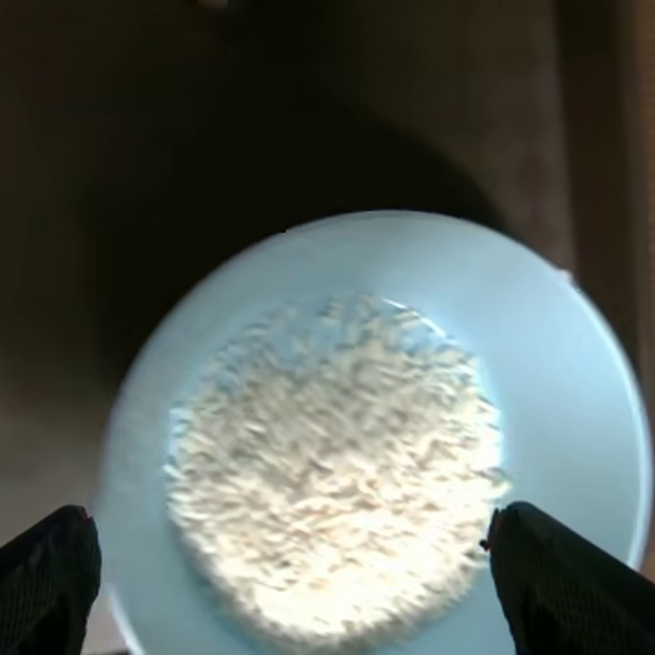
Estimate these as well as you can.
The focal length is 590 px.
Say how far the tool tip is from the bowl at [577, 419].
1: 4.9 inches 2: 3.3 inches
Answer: 2
